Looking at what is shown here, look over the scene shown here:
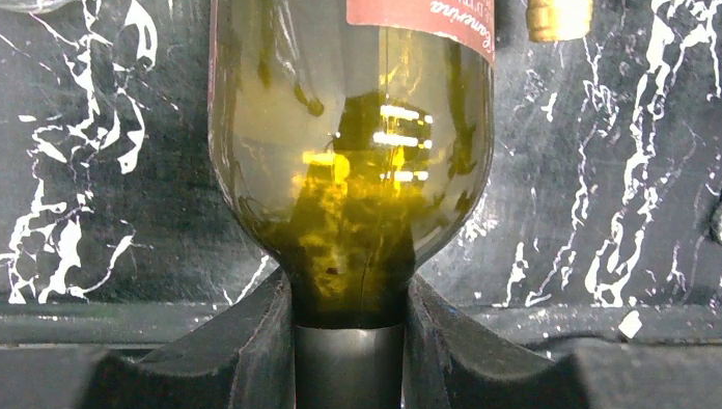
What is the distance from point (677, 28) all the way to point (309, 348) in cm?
31.2

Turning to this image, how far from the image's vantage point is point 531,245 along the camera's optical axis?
0.296 metres

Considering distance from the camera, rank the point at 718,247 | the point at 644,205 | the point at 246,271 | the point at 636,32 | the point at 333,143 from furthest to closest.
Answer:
1. the point at 718,247
2. the point at 644,205
3. the point at 636,32
4. the point at 246,271
5. the point at 333,143

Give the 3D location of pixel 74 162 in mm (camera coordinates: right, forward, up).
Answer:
(-136, 210, 20)

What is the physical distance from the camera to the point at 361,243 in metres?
0.105

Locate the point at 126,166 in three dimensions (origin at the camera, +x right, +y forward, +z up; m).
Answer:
(-0.114, 0.217, 0.018)

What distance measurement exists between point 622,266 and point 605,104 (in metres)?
0.120

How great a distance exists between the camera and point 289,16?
0.099 m

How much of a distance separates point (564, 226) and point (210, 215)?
225mm

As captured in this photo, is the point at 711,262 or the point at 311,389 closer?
the point at 311,389

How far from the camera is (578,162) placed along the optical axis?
0.290 m

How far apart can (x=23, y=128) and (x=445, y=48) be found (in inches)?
7.79

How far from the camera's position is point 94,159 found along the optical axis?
212mm

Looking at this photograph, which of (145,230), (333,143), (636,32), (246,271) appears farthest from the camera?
(636,32)

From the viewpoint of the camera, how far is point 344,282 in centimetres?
11.0

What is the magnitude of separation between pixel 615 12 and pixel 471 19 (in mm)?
216

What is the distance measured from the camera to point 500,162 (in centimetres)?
27.4

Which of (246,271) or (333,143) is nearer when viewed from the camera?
(333,143)

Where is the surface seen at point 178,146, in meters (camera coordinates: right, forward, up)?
(-0.090, 0.221, 0.028)

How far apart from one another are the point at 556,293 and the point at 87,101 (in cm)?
30.4

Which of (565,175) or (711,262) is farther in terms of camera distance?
(711,262)

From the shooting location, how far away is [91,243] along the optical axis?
0.220 m

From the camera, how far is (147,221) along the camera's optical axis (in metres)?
0.225
